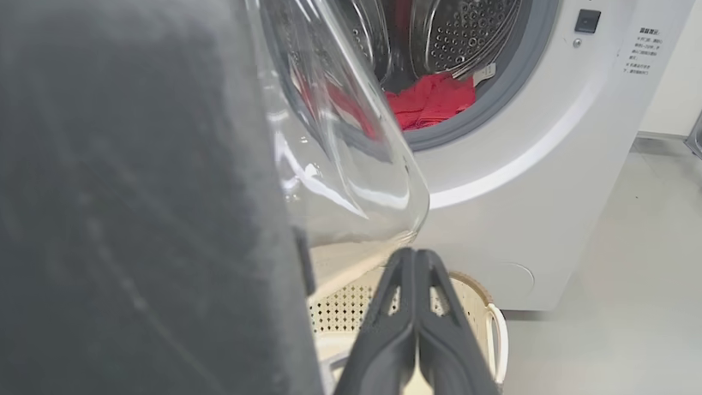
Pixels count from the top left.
Work out how far the spot at pixel column 508, row 230 is from the camera's viewpoint. Give it in metres. Leave out the unit. 0.527
The spot at pixel column 609, row 277 vs the spot at pixel column 613, row 226, which is nearer the lens? spot at pixel column 609, row 277
The spot at pixel column 558, row 146 — depth (metres)? Leave out the unit. 0.451
Can you see whether the spot at pixel column 609, row 260 or the spot at pixel column 501, row 226 is farther from the camera? spot at pixel column 609, row 260
Estimate how far from the lens the spot at pixel column 603, row 296 is. Give it in metres. Leave out the unit. 0.683
